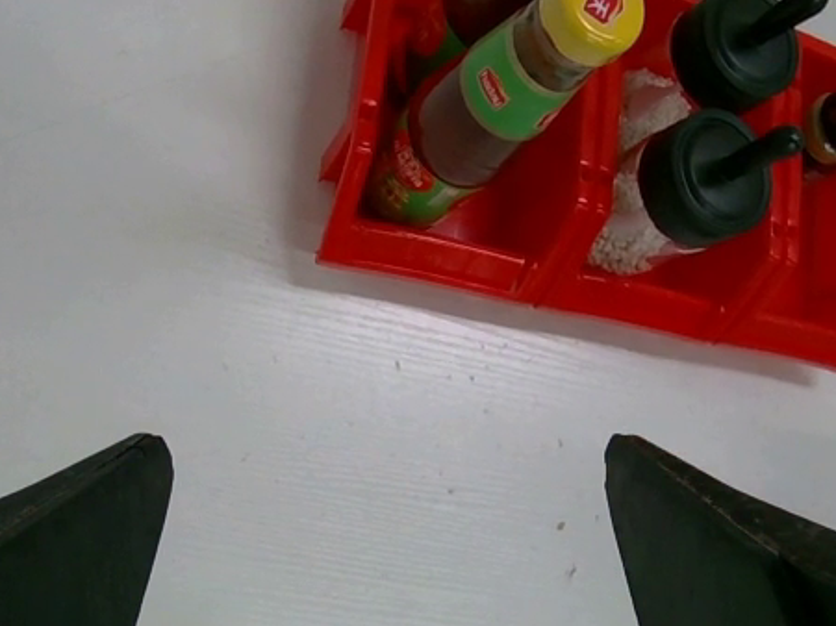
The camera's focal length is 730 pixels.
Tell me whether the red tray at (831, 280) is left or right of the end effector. Right.
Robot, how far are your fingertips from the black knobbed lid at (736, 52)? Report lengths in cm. About 31.1 cm.
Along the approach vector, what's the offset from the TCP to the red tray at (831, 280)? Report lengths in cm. About 26.8 cm.
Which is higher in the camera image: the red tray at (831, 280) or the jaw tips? The red tray at (831, 280).
